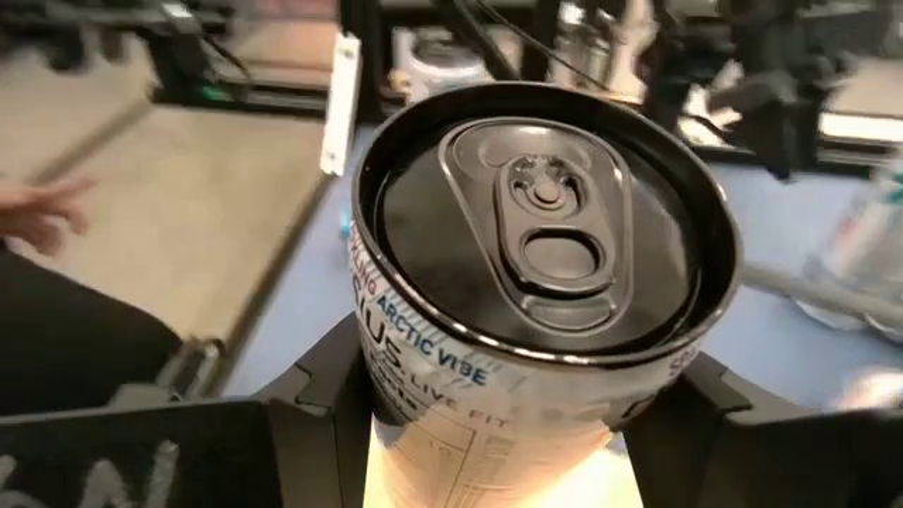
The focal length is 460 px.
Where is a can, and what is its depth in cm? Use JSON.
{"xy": [546, 249], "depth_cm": 7.4}
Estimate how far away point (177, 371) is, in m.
0.26
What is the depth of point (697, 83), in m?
0.50
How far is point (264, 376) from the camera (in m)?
0.30
